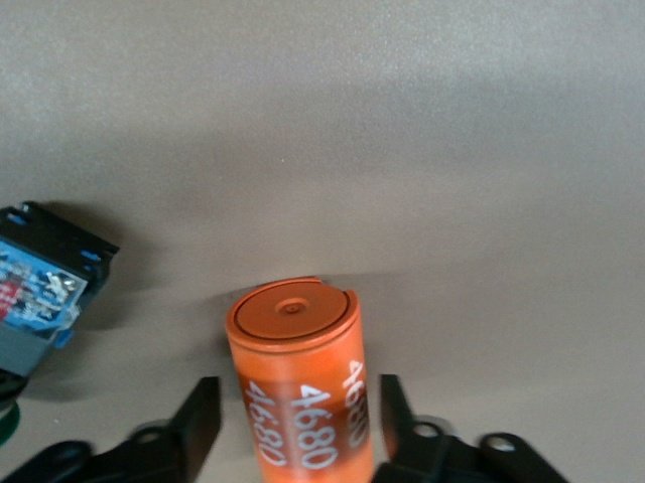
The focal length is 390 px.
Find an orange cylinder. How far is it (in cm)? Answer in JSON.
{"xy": [298, 382], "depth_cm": 11.7}
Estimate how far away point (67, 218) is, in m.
0.130
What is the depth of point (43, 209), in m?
0.128
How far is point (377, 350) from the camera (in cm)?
16.9
